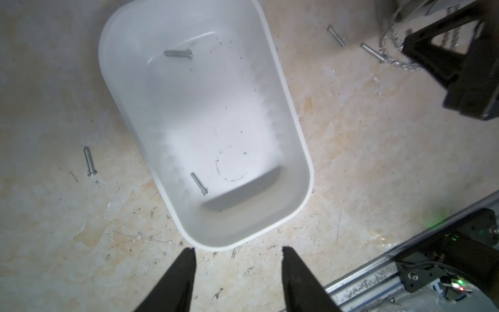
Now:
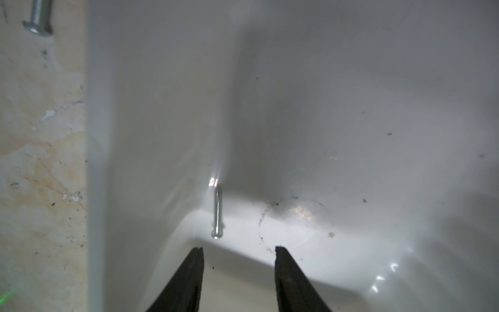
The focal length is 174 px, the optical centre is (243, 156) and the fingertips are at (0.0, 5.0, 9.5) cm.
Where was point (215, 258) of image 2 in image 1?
[215, 205]
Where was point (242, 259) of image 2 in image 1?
[225, 195]
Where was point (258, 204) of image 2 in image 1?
[211, 166]
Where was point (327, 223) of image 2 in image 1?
[239, 150]
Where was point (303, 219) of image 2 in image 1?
[230, 156]
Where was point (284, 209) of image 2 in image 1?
[222, 159]
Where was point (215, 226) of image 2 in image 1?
[203, 191]
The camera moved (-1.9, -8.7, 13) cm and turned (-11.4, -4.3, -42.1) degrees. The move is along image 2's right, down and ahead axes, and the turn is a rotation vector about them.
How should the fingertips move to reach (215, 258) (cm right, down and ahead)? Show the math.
Match in image 1: (215, 205)
Lens distortion: small
With the camera's turn undone = (215, 205) rotated by (11.4, 4.3, 42.1) degrees = (215, 146)
Parallax in y = 146 - 258 = -112 px
Pixels from centre = 146 - 156 = -10 px
Depth = (focal length * move down - pixels from centre * move ahead) / parallax = (174 * (-8.7) - (-10) * 13) / (-112) = (-1513.8 - (-130)) / (-112) = -1383.8 / (-112) = 12.4 cm
Right of the camera: about -2.0 cm
Down from the camera: about 6.8 cm
Offset = (right, down, depth) - fingertips = (-2.0, 6.8, 12.4) - (0.0, 5.0, 9.5) = (-2.0, 1.8, 2.9) cm
Between the fingers? no
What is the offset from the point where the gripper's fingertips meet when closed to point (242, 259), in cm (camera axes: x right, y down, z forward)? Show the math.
Match in image 1: (225, 195)
Lens distortion: small
With the camera's turn undone = (225, 195) rotated by (11.4, 4.3, 42.1) degrees = (228, 146)
Parallax in y = 146 - 259 = -113 px
Pixels from centre = 146 - 156 = -10 px
Depth = (focal length * move down - pixels from centre * move ahead) / parallax = (174 * (-8.7) - (-10) * 13) / (-113) = (-1513.8 - (-130)) / (-113) = -1383.8 / (-113) = 12.2 cm
Right of the camera: about -0.1 cm
Down from the camera: about 6.7 cm
Offset = (right, down, depth) - fingertips = (-0.1, 6.7, 12.2) - (0.0, 5.0, 9.5) = (-0.1, 1.7, 2.7) cm
Between the fingers? no
